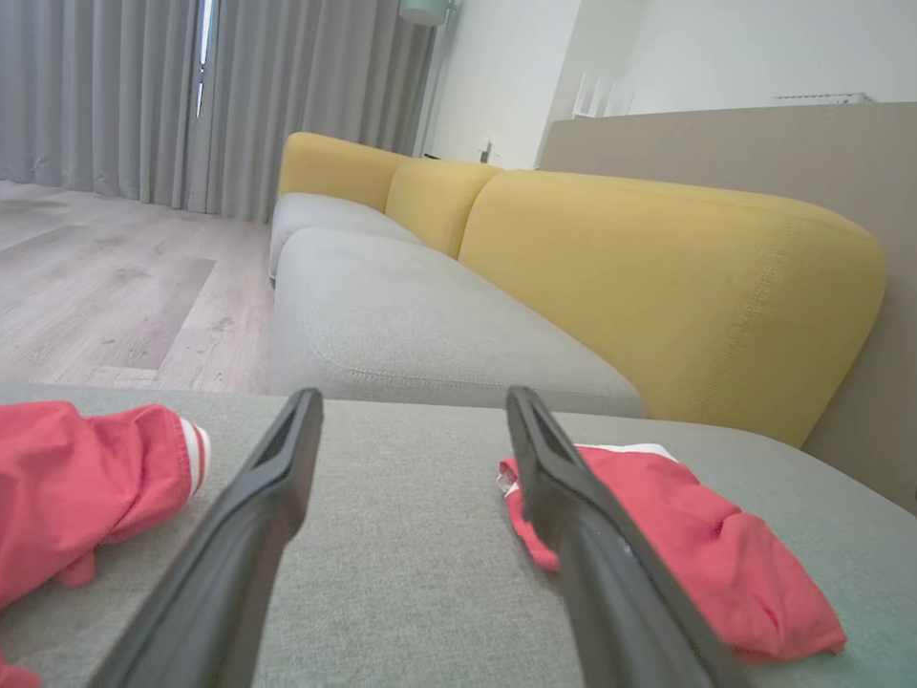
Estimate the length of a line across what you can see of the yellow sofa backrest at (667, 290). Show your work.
Actual size ~ 40.8 cm
Opposite edges: (645, 403), (688, 187)
Apparent size = sqrt((688 - 645)**2 + (403 - 187)**2) = 220 px
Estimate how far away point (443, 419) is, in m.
0.406
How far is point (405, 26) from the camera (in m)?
3.150
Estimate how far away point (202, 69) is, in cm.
295.6
